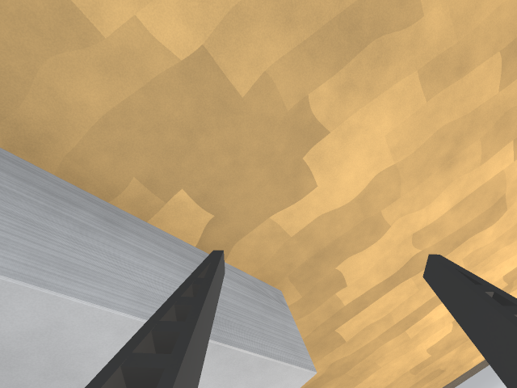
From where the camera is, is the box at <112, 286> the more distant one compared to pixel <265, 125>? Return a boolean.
false
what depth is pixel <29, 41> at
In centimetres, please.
The camera is 12.4 cm from pixel <29, 41>.
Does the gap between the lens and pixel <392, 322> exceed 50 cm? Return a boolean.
false
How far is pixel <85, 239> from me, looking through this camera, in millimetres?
132 mm, roughly.
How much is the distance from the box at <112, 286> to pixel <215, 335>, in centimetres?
roughly 6.3 cm
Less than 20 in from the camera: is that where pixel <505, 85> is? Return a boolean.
true
